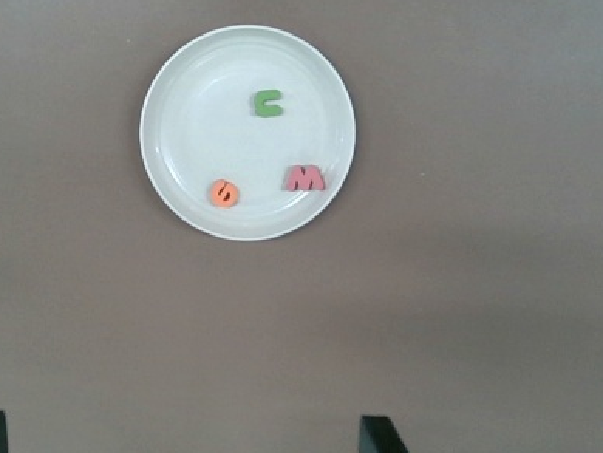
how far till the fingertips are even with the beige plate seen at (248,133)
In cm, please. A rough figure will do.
42 cm.
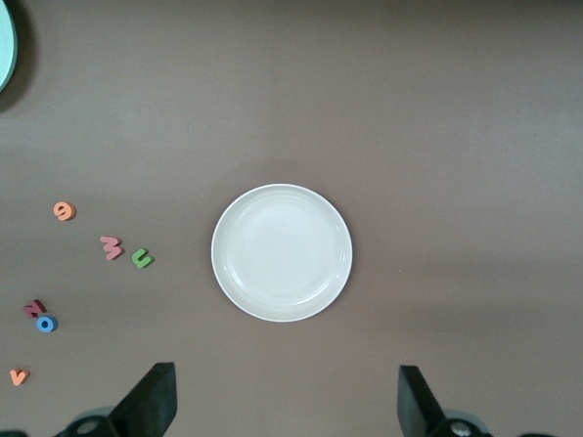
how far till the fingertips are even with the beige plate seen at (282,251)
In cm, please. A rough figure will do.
39 cm.
